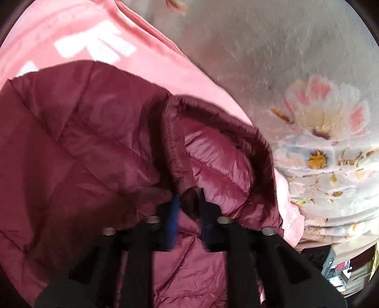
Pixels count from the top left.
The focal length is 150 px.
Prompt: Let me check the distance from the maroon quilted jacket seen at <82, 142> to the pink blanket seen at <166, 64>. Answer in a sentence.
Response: The distance from the maroon quilted jacket seen at <82, 142> to the pink blanket seen at <166, 64> is 0.164 metres.

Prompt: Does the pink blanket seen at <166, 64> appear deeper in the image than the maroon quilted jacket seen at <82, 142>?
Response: Yes.

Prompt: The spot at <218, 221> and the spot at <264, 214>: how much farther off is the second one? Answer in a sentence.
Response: The spot at <264, 214> is farther from the camera than the spot at <218, 221> by 0.125 metres.

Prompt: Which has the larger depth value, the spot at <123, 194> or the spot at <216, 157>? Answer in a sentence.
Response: When the spot at <123, 194> and the spot at <216, 157> are compared by camera distance, the farther is the spot at <216, 157>.

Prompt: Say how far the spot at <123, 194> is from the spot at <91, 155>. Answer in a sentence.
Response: The Euclidean distance from the spot at <123, 194> to the spot at <91, 155> measures 0.040 metres.

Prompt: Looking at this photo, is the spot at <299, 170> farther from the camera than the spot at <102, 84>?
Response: Yes.

